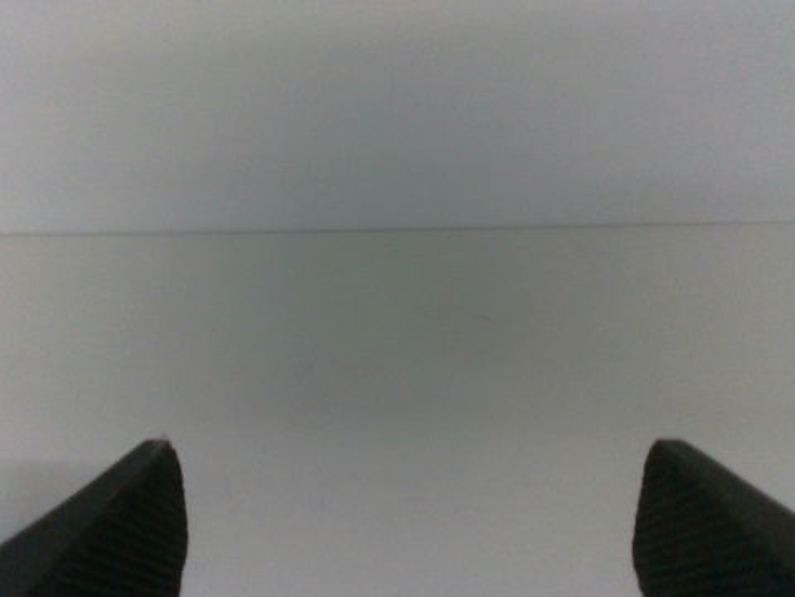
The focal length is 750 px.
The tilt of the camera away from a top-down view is 45°.
